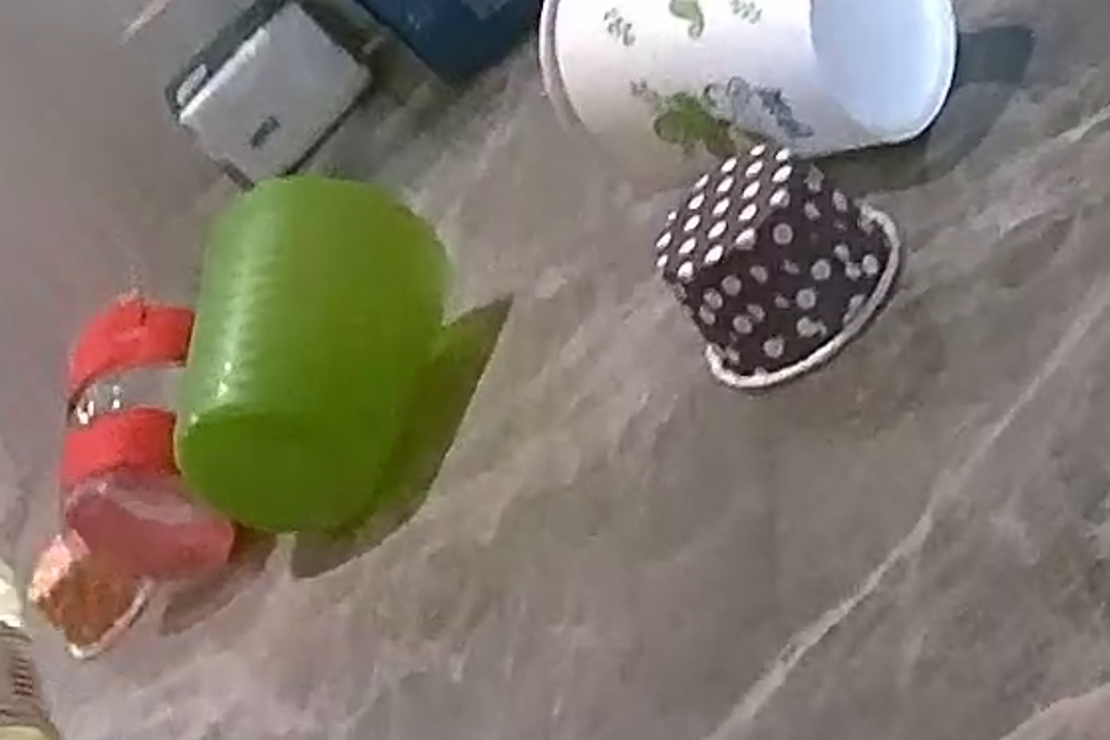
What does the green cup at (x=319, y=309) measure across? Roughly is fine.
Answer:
Roughly 6 centimeters.
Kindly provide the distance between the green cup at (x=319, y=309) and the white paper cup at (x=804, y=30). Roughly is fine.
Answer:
Roughly 15 centimeters.
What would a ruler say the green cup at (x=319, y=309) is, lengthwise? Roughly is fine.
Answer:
Roughly 10 centimeters.
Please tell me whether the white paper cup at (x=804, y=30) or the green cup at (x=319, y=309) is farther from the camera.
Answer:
The green cup.
